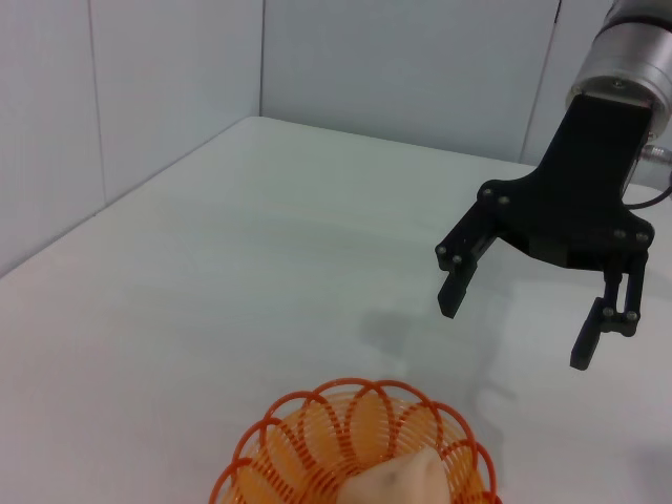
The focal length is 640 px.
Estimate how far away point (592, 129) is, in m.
0.391
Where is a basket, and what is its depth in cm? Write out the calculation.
Pixel: (353, 424)
Endpoints: (239, 441), (476, 441)
Size in pixels = 476 - 239 = 237 px
Physical size ~ 13.2 cm
Depth = focal length * physical size / size in pixels = 640 * 13.2 / 237 = 35.6 cm
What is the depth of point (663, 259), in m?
0.669
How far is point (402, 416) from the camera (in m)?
0.374
